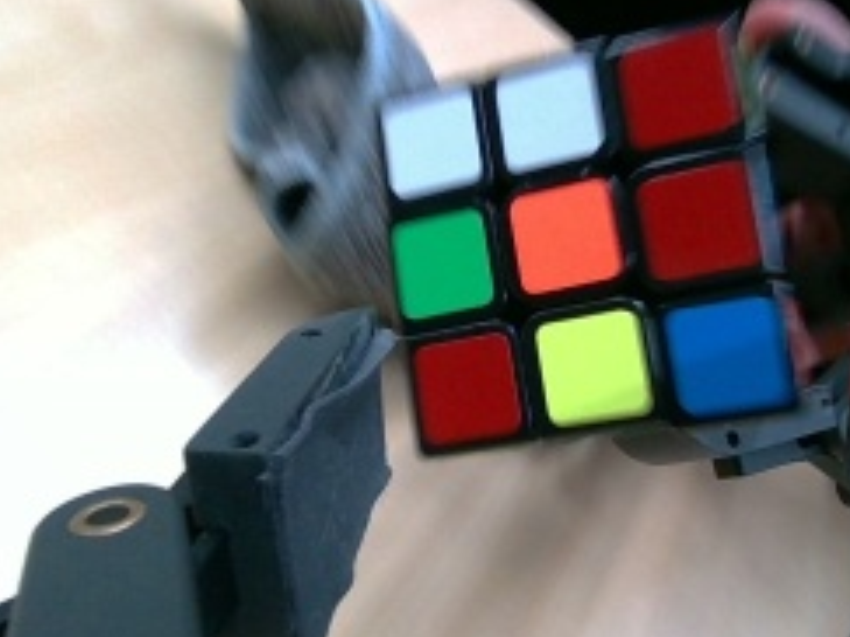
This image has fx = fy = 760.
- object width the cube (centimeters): 7.3
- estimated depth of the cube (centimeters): 14.4
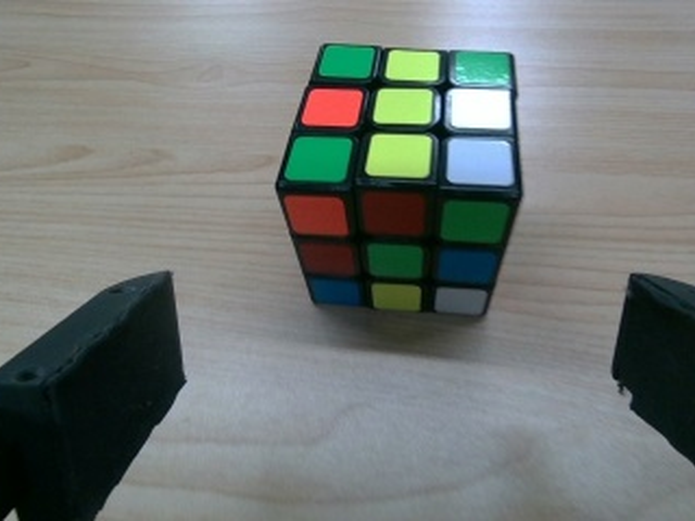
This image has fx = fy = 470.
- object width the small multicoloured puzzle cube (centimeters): 5.6
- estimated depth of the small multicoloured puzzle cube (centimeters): 10.9
